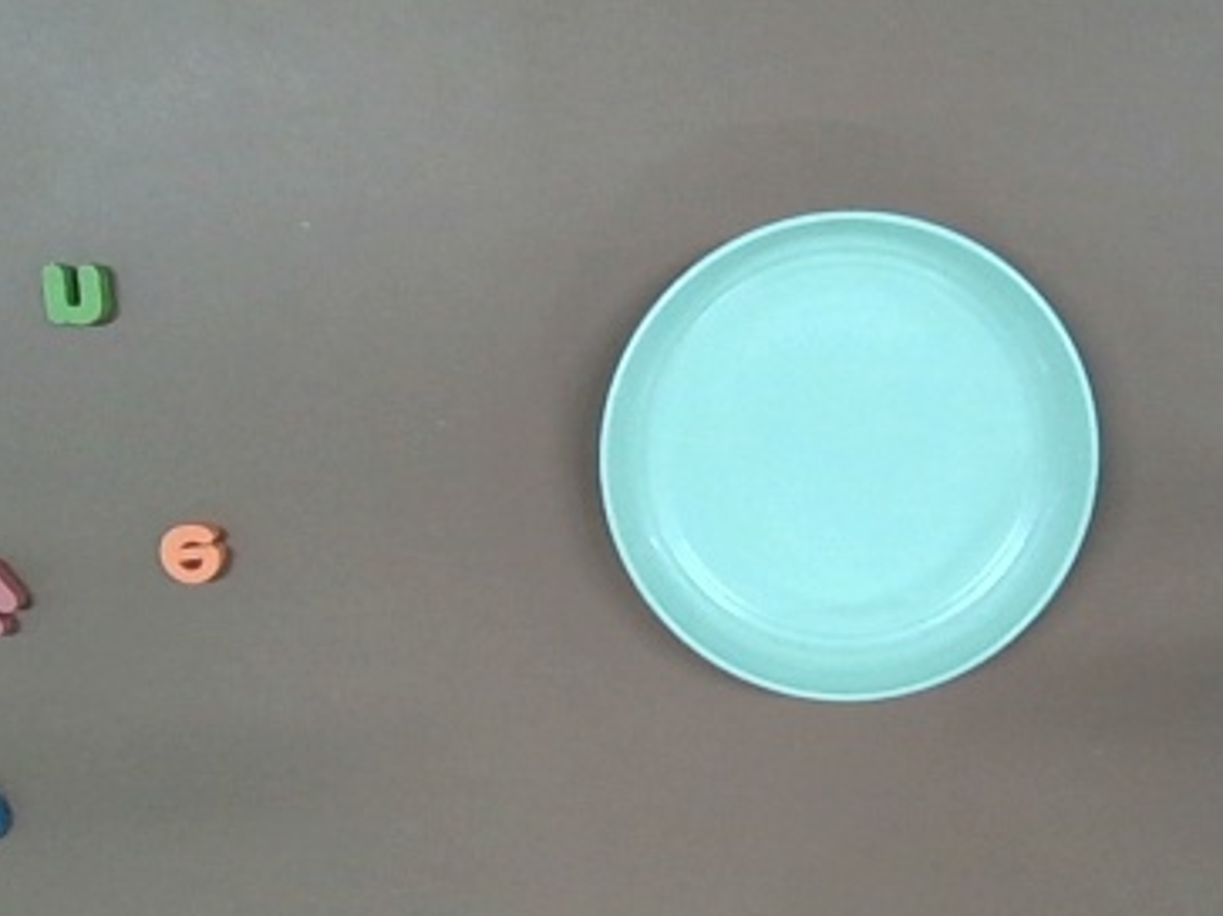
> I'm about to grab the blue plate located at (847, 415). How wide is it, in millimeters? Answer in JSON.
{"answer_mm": 197}
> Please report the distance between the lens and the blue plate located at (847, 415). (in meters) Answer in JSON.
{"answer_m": 0.535}
